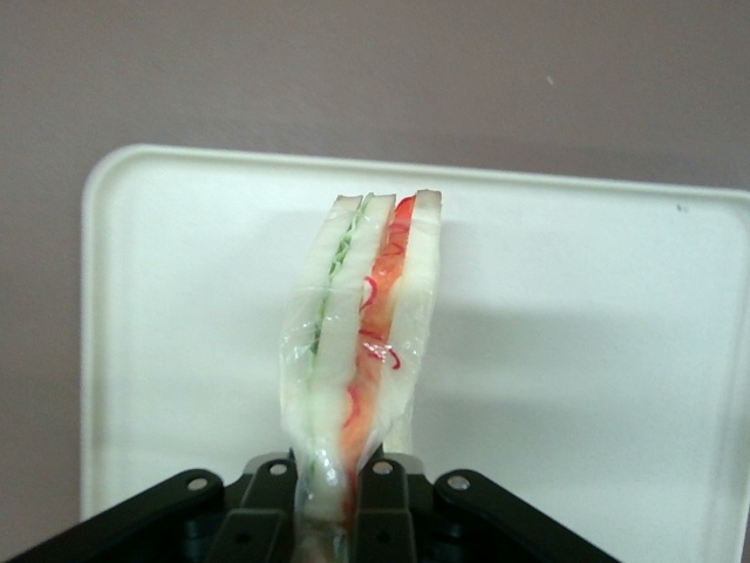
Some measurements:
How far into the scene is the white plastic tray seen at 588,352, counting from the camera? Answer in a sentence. The image puts the white plastic tray seen at 588,352 at a depth of 25.5 centimeters.
